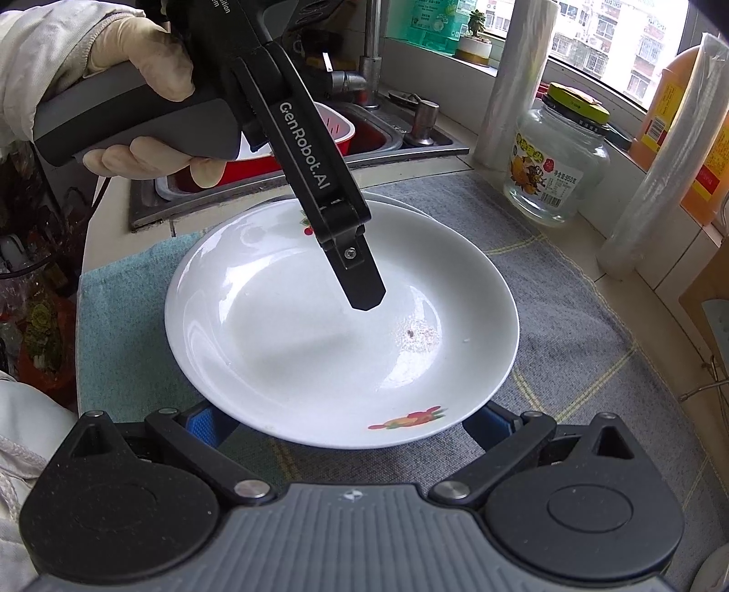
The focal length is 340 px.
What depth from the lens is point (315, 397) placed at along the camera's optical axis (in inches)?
5.55

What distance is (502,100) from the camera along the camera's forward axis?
0.318 m

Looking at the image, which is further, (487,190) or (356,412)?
(487,190)

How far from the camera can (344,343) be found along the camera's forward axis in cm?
16.2

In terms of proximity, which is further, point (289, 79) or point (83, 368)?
point (83, 368)

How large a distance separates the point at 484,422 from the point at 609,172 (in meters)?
0.380

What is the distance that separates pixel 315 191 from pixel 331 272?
0.088 meters

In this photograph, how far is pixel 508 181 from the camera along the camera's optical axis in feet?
1.109

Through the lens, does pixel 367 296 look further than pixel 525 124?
No

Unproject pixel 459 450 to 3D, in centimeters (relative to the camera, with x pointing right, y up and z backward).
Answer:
(6.0, -7.8, -17.5)

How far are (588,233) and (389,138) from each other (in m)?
0.287

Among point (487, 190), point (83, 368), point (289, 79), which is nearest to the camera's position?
point (289, 79)

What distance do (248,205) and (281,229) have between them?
121 millimetres

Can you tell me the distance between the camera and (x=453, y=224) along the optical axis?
296 millimetres

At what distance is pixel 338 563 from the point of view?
3.8 cm

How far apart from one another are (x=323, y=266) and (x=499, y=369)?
0.111 m

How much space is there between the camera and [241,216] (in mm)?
178

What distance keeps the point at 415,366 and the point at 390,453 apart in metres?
0.054

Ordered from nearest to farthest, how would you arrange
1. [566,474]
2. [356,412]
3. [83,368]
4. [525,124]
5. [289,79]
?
[566,474] < [289,79] < [356,412] < [83,368] < [525,124]

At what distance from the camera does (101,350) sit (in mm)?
187

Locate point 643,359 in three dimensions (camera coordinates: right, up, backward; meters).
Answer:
(0.263, -0.043, -0.222)

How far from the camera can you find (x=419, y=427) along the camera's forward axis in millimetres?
108

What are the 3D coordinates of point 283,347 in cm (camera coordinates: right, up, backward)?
(-3.3, -1.6, -15.6)
